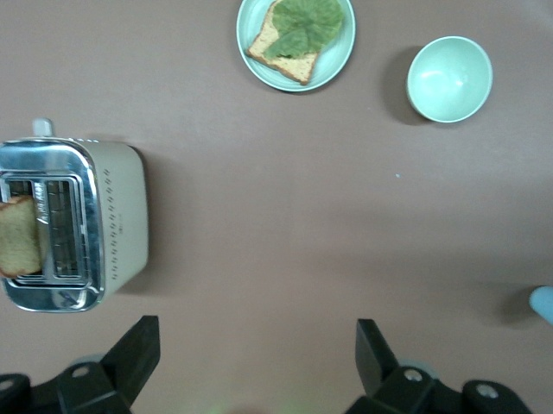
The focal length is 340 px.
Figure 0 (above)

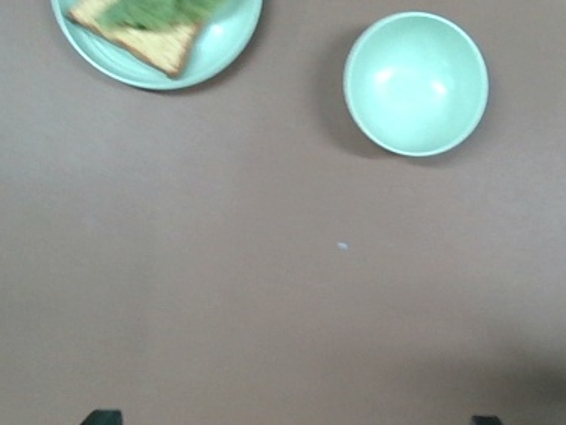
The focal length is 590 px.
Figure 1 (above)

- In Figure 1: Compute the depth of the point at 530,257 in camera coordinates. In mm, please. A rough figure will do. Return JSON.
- {"estimate_mm": 602}
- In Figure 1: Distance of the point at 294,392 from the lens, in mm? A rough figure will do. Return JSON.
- {"estimate_mm": 606}
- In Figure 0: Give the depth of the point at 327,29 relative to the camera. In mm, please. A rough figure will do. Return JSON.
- {"estimate_mm": 554}
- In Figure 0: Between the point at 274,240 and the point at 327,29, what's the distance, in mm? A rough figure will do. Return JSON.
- {"estimate_mm": 380}
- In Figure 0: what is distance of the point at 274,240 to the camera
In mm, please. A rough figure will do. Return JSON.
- {"estimate_mm": 642}
